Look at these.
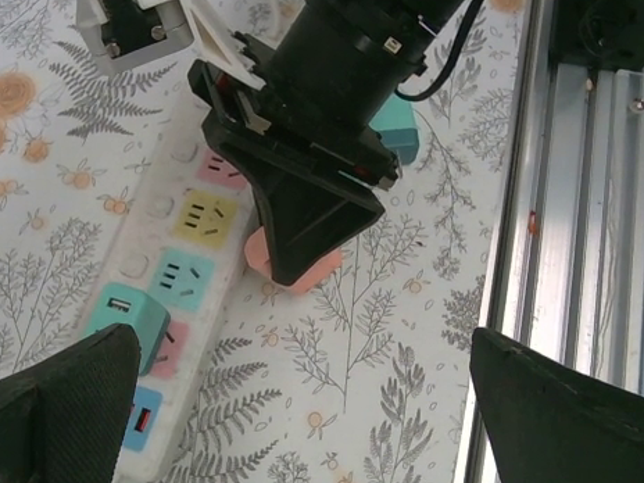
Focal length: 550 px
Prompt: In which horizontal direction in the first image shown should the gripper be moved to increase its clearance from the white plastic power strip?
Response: right

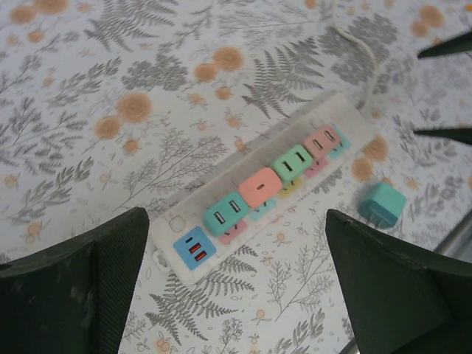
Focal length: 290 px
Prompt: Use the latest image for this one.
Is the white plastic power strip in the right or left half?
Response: right

